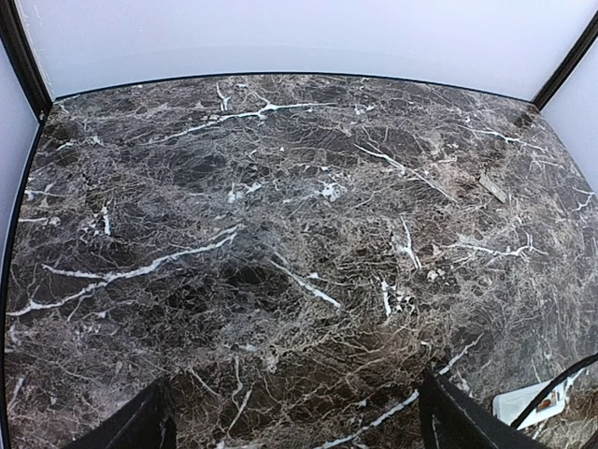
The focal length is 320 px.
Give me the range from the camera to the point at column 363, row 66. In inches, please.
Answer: Roughly 21.2 inches.
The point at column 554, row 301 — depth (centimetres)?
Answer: The depth is 36.0 centimetres.
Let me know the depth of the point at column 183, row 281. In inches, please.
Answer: 12.0 inches from the camera.
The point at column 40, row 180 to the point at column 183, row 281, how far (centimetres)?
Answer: It's about 25.2 centimetres.
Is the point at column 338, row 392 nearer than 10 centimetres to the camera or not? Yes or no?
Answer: No.
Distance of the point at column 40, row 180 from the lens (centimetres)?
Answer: I'd estimate 32.9 centimetres.
